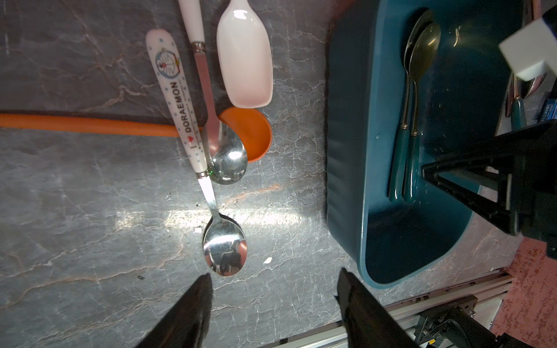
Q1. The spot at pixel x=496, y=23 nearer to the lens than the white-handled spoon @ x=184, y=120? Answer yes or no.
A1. No.

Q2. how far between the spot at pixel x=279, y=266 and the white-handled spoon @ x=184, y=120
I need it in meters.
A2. approx 0.166 meters

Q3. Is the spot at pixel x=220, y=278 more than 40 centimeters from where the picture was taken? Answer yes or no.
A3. No.

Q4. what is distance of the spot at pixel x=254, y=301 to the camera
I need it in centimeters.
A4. 21.0 centimeters or so.

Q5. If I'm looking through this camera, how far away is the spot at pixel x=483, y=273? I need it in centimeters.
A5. The camera is 45.3 centimeters from the spot at pixel x=483, y=273.

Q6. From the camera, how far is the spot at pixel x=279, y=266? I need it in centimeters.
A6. Somewhere near 21.2 centimeters.

